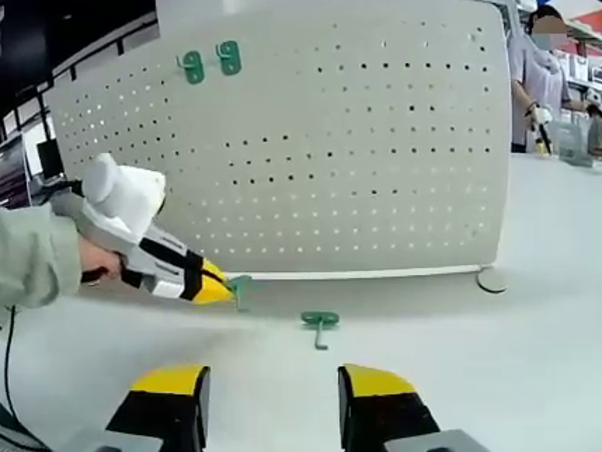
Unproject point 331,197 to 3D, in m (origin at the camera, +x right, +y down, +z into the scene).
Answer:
(0.039, -0.036, 0.375)

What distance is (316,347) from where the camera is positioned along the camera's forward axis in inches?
12.20

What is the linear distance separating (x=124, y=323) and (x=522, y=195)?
2.961 feet

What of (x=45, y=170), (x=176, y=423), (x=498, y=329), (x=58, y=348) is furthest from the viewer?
(x=45, y=170)

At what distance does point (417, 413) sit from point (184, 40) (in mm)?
413

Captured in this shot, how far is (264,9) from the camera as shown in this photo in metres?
0.28

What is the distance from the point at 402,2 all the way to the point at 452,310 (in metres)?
0.37

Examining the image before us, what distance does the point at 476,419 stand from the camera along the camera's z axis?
0.627ft

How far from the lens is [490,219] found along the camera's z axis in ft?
1.16

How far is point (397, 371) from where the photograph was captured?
0.27 metres

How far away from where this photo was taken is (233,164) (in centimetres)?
37.3

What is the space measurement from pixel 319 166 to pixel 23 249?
330 mm

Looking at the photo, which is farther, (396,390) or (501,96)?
(501,96)

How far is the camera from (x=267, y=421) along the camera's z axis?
0.23m

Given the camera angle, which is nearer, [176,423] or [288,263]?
[176,423]

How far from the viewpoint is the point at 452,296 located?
0.35 metres

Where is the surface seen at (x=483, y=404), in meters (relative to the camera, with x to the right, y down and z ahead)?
(0.177, 0.164, 0.202)

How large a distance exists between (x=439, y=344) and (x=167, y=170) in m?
0.42

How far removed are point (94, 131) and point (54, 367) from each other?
37.0 cm

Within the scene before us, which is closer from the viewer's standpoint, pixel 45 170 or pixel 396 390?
pixel 396 390

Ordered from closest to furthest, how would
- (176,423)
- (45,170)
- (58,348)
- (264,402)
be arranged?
1. (176,423)
2. (264,402)
3. (58,348)
4. (45,170)

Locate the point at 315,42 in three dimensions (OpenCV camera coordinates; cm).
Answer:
(2.1, -20.8, 29.3)

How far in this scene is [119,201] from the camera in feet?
0.68
